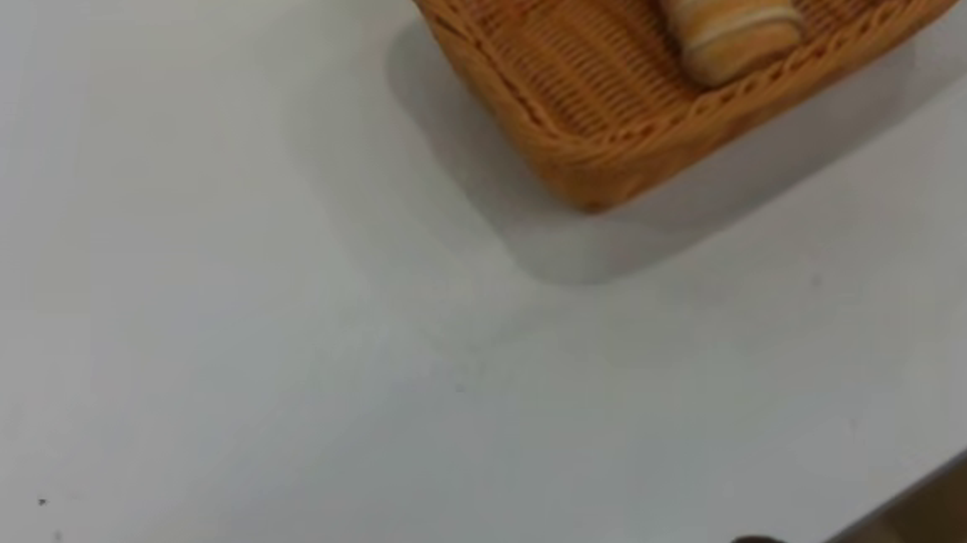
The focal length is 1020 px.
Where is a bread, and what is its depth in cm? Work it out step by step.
Position in the image: (733, 14)
Endpoints: (671, 28), (794, 1)
Size in the image = sqrt((794 - 671)^2 + (28 - 1)^2) = 126 px
Real size: about 6.1 cm
Distance from the camera = focal length * real size / size in the image = 1020 * 6.1 / 126 = 49.4 cm
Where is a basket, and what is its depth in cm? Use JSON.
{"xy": [562, 46], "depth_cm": 55.5}
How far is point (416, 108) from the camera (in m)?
0.560
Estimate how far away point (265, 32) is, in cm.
58.9
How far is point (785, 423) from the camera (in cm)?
47.0
